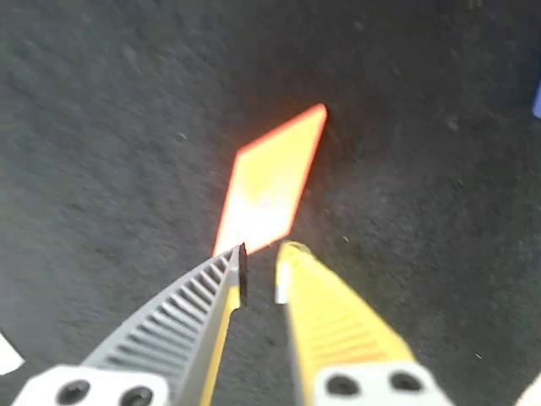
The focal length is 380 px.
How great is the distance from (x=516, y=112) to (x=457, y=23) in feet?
0.13

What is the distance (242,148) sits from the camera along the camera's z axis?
150 millimetres

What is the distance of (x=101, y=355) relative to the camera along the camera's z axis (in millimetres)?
82

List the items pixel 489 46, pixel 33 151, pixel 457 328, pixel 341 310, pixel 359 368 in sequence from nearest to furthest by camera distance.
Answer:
pixel 359 368, pixel 341 310, pixel 489 46, pixel 33 151, pixel 457 328

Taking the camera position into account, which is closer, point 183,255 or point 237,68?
point 237,68

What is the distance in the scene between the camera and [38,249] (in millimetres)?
170

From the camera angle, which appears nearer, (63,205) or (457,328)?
(63,205)

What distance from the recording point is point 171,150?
15.0 centimetres

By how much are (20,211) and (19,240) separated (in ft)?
0.05

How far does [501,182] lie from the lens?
0.15 metres

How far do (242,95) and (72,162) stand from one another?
0.07 meters

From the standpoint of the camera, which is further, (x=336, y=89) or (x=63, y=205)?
(x=63, y=205)

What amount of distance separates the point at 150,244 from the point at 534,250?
0.17 metres

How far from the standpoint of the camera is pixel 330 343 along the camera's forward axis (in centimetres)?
9.0

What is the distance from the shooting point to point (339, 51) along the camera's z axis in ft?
0.43

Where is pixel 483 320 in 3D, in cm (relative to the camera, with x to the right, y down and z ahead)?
(10.5, 5.8, 18.3)

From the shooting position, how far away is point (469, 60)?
0.13 meters

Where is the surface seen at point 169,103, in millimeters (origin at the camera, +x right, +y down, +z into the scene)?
(-34, -35, 143)

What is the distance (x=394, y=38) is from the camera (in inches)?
5.11

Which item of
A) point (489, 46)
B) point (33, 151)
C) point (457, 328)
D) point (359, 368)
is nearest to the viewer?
point (359, 368)

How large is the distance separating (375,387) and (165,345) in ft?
0.15

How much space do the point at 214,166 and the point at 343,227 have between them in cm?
6.0

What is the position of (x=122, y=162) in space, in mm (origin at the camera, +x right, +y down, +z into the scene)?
(-55, -14, 153)
